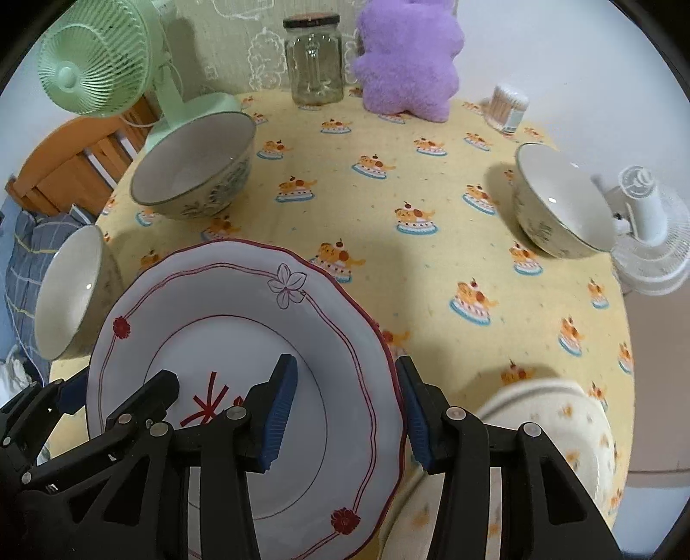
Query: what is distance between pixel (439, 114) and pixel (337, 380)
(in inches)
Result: They're about 13.5 in apart.
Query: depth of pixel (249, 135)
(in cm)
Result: About 18.3 cm.
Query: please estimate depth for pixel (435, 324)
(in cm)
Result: It's 18.7 cm away.
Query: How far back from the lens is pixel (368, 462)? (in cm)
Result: The camera is 9.0 cm from pixel (368, 462).
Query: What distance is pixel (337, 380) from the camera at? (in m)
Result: Around 0.109 m.
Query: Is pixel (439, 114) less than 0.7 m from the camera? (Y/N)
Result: Y.
